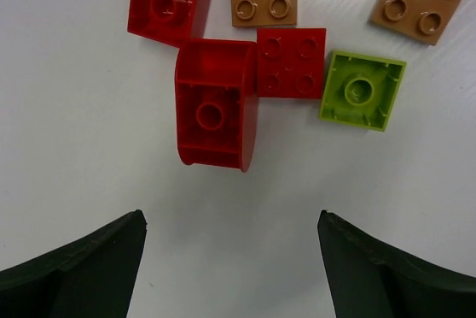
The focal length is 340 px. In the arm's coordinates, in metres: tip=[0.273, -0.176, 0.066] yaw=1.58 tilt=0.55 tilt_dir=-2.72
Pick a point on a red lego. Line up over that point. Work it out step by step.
Red lego: at (290, 54)
Where the gripper would land: (257, 172)
Error right in the image ≈ 0.020 m
Error up in the image ≈ 0.068 m
Image right, in the arm's axes = (cos(yaw), sin(yaw)) = (cos(1.58), sin(1.58)) = (-0.009, 1.000)
Image up, in the arm's axes = (-sin(yaw), cos(yaw)) = (-1.000, -0.009)
Move = error right × image right + error up × image up = 0.020 × (-0.009, 1.000) + 0.068 × (-1.000, -0.009) = (-0.068, 0.019) m
New position = tip + move = (0.273, -0.176) + (-0.068, 0.019) = (0.205, -0.157) m
Distance to move = √((-0.068)² + 0.019²) = 0.071 m
Lined up already (within 0.02 m)? 0.071 ≥ 0.02, so no
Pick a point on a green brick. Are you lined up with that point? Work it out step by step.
Green brick: at (362, 84)
Where the gripper would land: (257, 172)
Error right in the image ≈ 0.054 m
Error up in the image ≈ 0.055 m
Image right, in the arm's axes = (cos(yaw), sin(yaw)) = (cos(1.58), sin(1.58)) = (-0.009, 1.000)
Image up, in the arm's axes = (-sin(yaw), cos(yaw)) = (-1.000, -0.009)
Move = error right × image right + error up × image up = 0.054 × (-0.009, 1.000) + 0.055 × (-1.000, -0.009) = (-0.055, 0.054) m
New position = tip + move = (0.273, -0.176) + (-0.055, 0.054) = (0.218, -0.122) m
Distance to move = √((-0.055)² + 0.054²) = 0.077 m
Lined up (within 0.02 m)? 0.077 ≥ 0.02, so no
